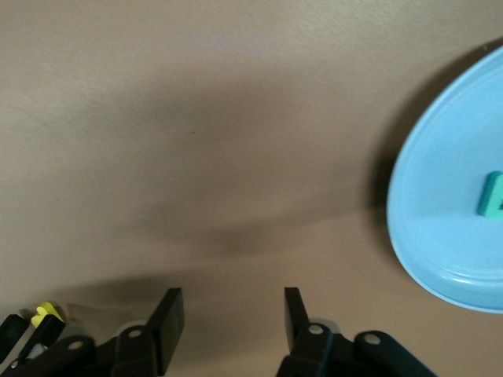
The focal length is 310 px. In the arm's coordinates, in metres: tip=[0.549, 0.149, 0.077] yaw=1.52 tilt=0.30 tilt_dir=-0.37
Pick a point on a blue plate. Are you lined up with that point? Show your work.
Blue plate: at (448, 236)
Spot straight below the gripper: (247, 225)
Gap right in the image: about 0.151 m
Gap up in the image: about -0.002 m
Image right, in the arm's axes = (cos(yaw), sin(yaw)) = (cos(1.52), sin(1.52)) = (0.051, 0.999)
Image up, in the arm's axes = (-sin(yaw), cos(yaw)) = (-0.999, 0.051)
Move = gap right * image right + gap up * image up = 0.151 * (0.051, 0.999) + (-0.002) * (-0.999, 0.051) = (0.010, 0.151) m
New position = tip + move = (0.549, 0.149) + (0.010, 0.151) = (0.559, 0.300) m
Distance to move = sqrt(0.010^2 + 0.151^2) = 0.151 m
Lined up (within 0.02 m)? 0.151 >= 0.02, so no
